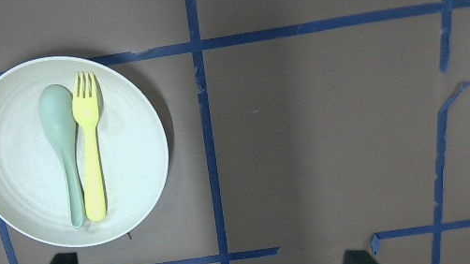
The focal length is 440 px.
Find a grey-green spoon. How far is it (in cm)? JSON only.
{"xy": [63, 134], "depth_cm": 44.2}
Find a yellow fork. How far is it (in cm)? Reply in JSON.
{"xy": [93, 159], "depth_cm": 44.9}
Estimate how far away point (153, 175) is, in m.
0.46
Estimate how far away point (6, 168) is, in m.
0.46
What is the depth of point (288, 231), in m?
0.49
